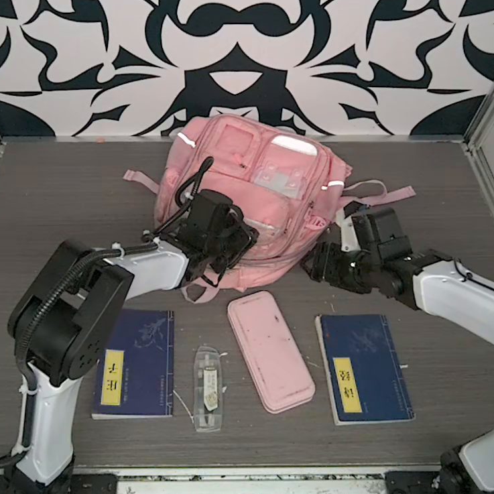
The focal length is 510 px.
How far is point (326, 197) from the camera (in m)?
1.084
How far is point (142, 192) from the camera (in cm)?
112.8
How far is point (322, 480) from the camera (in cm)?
78.7
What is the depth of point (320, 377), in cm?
87.9
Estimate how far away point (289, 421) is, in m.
0.834
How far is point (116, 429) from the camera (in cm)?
82.5
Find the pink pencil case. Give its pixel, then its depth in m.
(283, 383), 0.844 m
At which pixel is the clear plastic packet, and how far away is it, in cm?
(207, 358), 88.6 cm
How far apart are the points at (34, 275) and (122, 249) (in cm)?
10.2
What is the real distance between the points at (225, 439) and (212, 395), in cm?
6.9
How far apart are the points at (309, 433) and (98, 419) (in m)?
0.344
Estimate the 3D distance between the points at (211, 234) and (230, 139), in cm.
44.0
